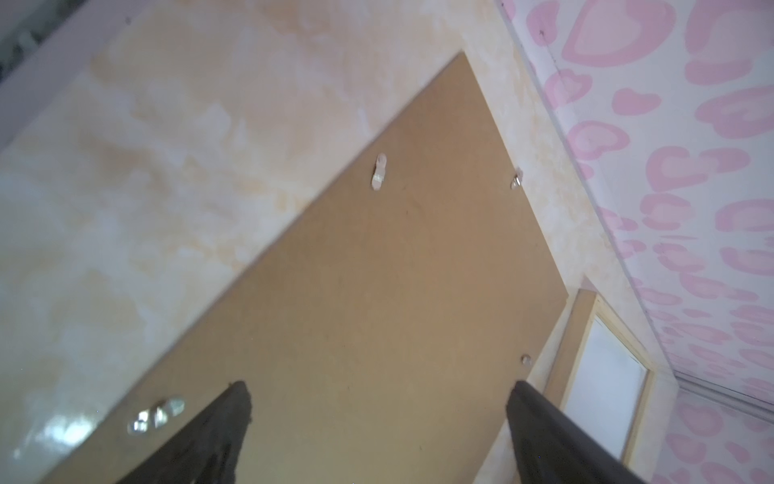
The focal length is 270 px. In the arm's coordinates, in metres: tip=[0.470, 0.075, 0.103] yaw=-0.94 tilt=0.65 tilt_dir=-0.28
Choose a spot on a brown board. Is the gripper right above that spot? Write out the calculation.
Brown board: pixel (377, 272)
Going straight down, the gripper lands at: (300, 316)
Gap right in the picture: about 0.056 m
Gap up in the picture: about 0.021 m
Picture right, in the arm's axes = (cos(yaw), sin(yaw)) = (cos(-0.94), sin(-0.94)) = (0.590, -0.808)
Picture up, in the arm's axes = (-sin(yaw), cos(yaw)) = (0.808, 0.590)
Move = gap right * picture right + gap up * picture up = 0.056 * (0.590, -0.808) + 0.021 * (0.808, 0.590) = (0.050, -0.033) m
Goal = tip + move = (0.470, 0.075) + (0.050, -0.033) = (0.520, 0.042) m
Distance to move = sqrt(0.050^2 + (-0.033)^2) = 0.060 m
Lined up (within 0.02 m)? 0.060 >= 0.02, so no
